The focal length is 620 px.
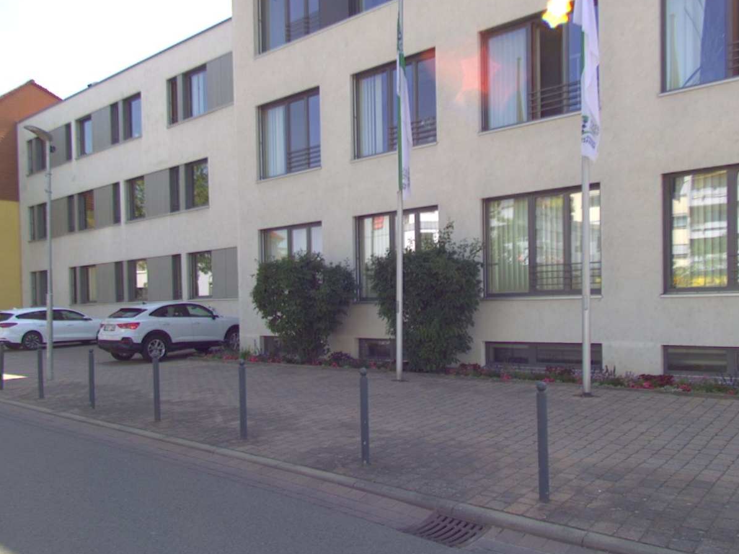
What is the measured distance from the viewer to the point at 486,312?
1231cm

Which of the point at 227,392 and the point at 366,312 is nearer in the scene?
the point at 227,392

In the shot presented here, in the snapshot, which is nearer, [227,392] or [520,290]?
[227,392]

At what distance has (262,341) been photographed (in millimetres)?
16609

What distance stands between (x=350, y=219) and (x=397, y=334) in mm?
3806

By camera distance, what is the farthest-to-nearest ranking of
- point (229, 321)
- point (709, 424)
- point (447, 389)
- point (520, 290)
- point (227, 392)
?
point (229, 321)
point (520, 290)
point (227, 392)
point (447, 389)
point (709, 424)

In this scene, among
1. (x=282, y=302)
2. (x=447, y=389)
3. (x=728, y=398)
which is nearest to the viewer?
(x=728, y=398)

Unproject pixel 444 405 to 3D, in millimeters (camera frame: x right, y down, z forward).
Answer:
(1059, 1758, 8632)

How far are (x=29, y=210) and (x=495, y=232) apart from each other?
2771 cm

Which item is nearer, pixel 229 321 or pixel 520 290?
pixel 520 290

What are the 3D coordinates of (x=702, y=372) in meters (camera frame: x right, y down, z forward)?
(5.38, 1.51, 10.05)

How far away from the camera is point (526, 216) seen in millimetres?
12356

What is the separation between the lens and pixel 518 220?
12.5 meters

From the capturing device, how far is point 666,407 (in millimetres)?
7902

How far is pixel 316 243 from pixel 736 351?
31.7ft

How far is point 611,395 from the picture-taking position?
890 centimetres

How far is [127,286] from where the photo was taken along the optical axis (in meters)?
25.7

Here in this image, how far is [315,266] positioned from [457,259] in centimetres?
334

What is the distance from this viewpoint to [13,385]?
12349 mm

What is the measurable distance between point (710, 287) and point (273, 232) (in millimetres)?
10497

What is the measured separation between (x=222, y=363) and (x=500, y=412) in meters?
8.73

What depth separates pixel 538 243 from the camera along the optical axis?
12.2 metres

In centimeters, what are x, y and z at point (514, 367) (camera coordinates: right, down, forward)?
(255, 155, 1082)
